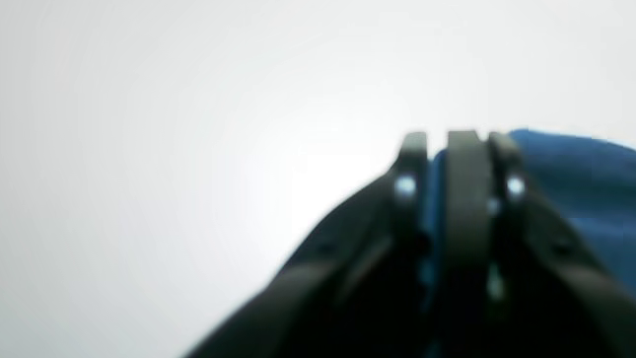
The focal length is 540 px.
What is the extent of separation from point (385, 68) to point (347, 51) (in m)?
0.017

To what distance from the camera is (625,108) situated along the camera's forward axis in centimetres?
21.7

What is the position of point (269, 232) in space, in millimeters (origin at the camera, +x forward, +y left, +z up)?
(196, 15, -19)

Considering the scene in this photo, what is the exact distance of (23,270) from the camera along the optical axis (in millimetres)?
192

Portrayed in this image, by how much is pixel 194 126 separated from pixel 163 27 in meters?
0.047

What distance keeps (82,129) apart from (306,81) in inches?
3.17

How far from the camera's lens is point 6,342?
0.183m

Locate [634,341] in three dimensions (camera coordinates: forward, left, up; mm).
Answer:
(59, -39, -20)

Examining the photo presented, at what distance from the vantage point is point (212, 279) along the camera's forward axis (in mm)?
190

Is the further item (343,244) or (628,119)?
(628,119)

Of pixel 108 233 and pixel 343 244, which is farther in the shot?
pixel 108 233

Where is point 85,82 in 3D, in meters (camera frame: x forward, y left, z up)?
(0.222, 0.082, 0.035)

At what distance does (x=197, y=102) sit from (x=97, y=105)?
1.34 inches

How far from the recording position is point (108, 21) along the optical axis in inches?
9.21

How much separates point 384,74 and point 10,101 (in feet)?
0.440

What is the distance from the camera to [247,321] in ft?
0.237

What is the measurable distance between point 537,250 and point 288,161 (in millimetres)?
136

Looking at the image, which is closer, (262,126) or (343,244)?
(343,244)

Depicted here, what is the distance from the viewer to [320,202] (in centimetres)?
19.9

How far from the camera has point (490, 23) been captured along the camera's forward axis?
23.8cm

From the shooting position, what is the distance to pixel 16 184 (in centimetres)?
20.5
